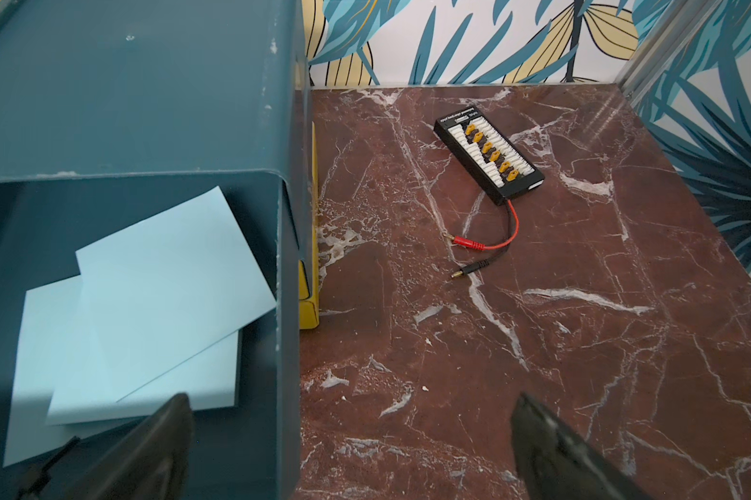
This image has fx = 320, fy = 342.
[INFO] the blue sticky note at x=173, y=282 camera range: 17.7 centimeters
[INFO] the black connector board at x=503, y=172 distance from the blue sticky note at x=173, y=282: 38.6 centimeters
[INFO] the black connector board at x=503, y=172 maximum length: 14.3 centimeters
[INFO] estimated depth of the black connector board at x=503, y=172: 41.2 centimeters
